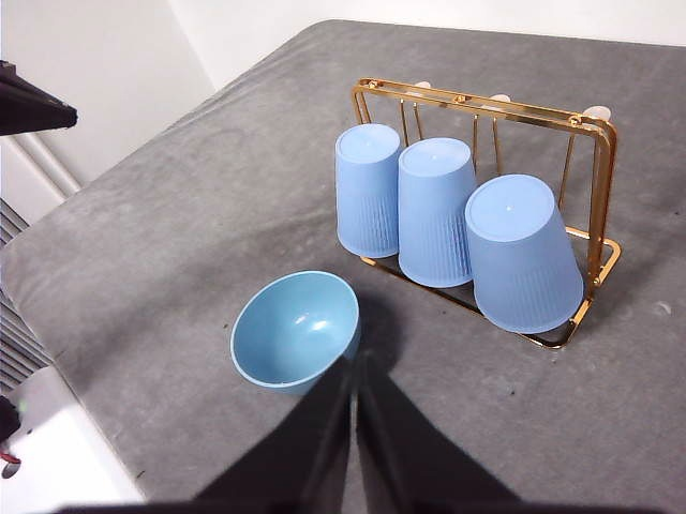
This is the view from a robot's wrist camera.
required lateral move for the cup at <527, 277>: Right.
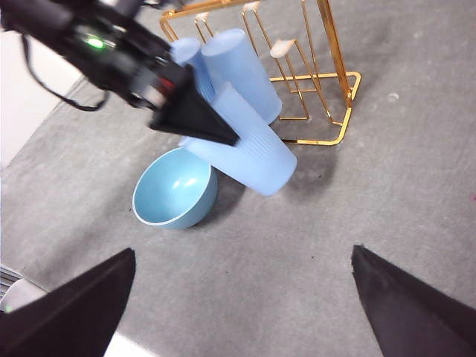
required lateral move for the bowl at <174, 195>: Left.
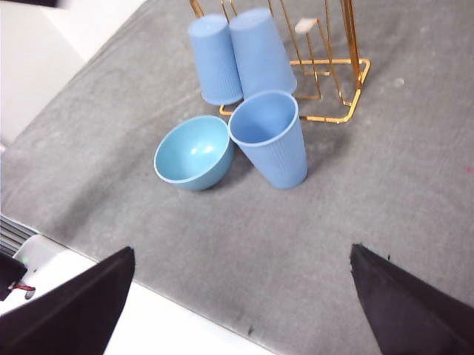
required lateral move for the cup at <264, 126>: Right.
